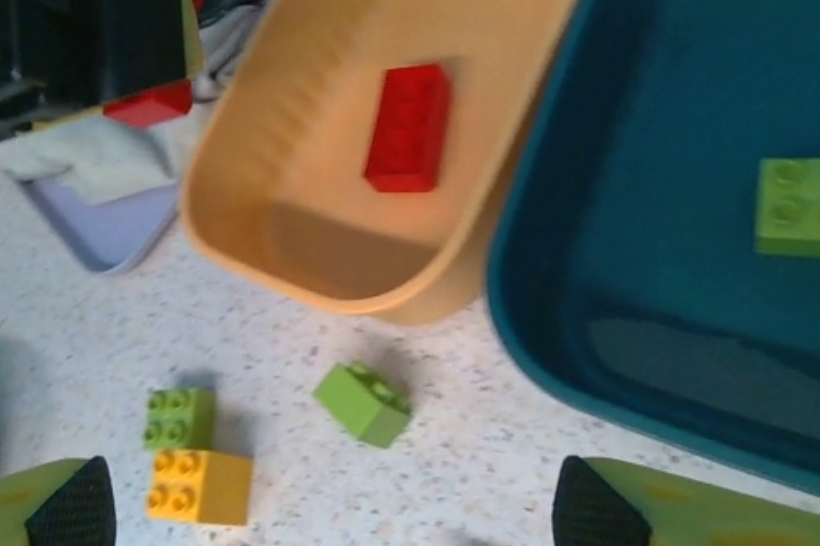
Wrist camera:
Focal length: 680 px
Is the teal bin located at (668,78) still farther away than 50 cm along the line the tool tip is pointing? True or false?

false

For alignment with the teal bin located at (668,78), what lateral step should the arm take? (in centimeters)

15.4 cm to the right

